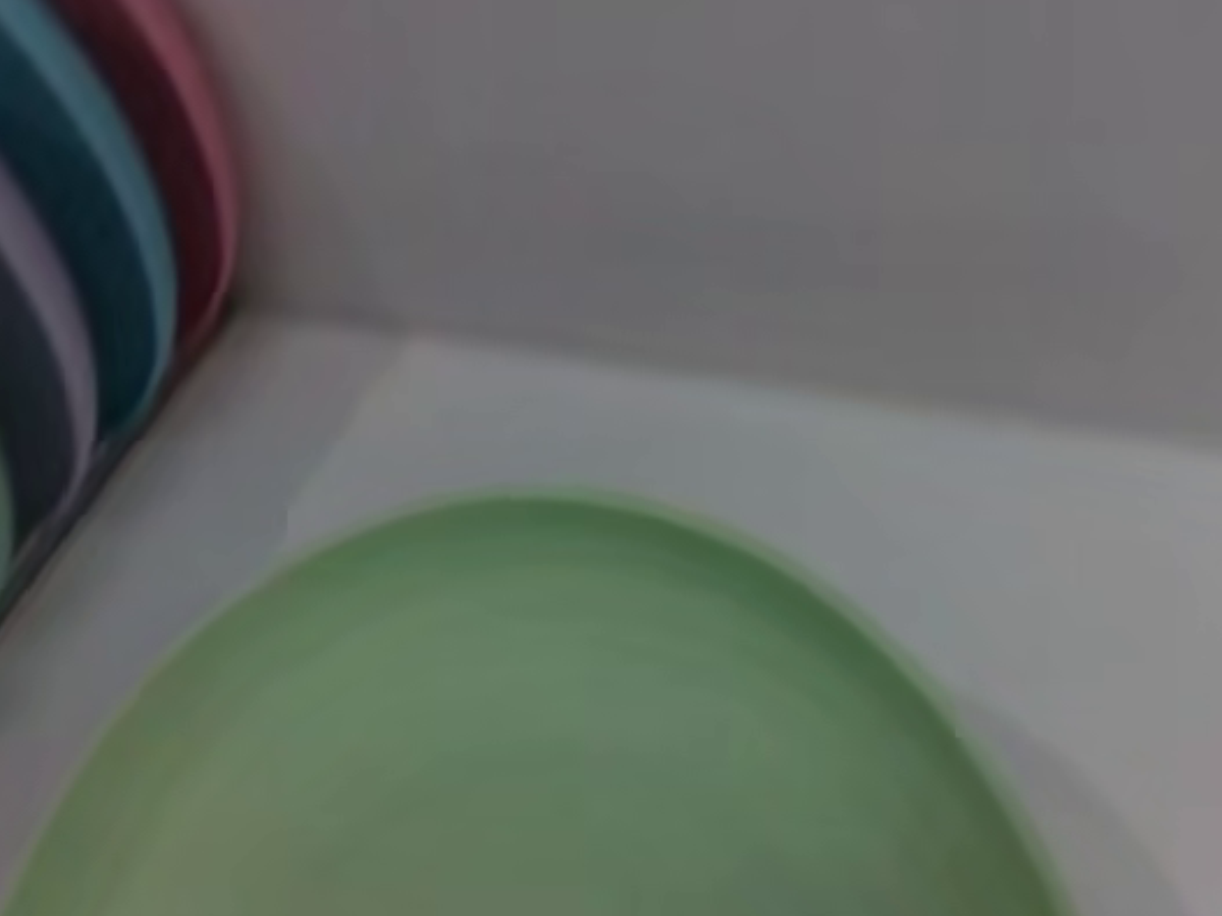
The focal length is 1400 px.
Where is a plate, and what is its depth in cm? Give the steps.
Position in the image: (61, 135)
Opposite edges: (30, 200), (140, 158)
Size in the image = √((140 - 30)² + (200 - 158)²) = 118 px
Physical size ≈ 2.8 cm
Distance from the camera = focal length × physical size / size in the image = 1400 × 2.8 / 118 = 33.2 cm
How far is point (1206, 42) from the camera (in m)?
0.280
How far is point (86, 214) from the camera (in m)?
0.340
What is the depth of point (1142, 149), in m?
0.302
